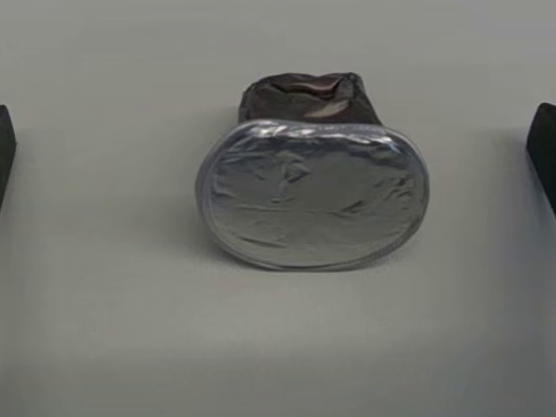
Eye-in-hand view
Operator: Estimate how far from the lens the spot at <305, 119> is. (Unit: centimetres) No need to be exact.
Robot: 11 cm.
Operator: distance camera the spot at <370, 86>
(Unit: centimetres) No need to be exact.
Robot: 14 cm.
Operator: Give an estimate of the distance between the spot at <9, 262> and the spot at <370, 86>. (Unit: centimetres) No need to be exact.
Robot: 8 cm.
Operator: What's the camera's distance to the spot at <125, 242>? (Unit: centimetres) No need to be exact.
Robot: 13 cm.
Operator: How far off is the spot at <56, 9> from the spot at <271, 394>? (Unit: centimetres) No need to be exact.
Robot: 9 cm.
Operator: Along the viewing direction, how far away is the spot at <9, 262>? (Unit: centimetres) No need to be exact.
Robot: 12 cm.
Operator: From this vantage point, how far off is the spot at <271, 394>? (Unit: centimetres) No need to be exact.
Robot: 12 cm.
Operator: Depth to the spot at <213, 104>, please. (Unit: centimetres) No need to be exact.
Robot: 14 cm.
